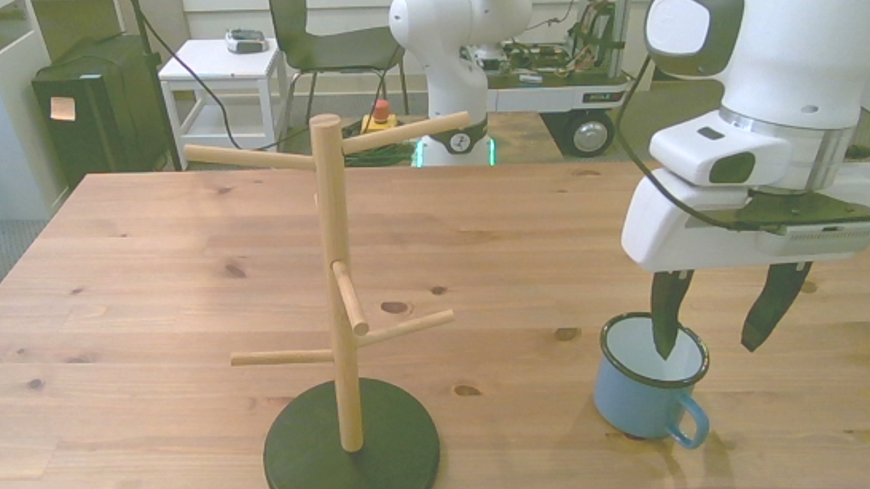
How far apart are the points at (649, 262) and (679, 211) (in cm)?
4.7
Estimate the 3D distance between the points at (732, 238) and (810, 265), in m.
0.093
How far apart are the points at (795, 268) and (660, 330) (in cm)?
11.9
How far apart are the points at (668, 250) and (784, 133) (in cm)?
11.4
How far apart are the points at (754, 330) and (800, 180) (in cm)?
17.5
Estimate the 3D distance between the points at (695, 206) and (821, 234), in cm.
11.9
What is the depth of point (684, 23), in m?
0.481
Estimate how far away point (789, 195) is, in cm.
46.3
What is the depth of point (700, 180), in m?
0.445
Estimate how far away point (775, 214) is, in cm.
48.7
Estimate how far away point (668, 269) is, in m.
0.507
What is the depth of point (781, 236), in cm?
49.5
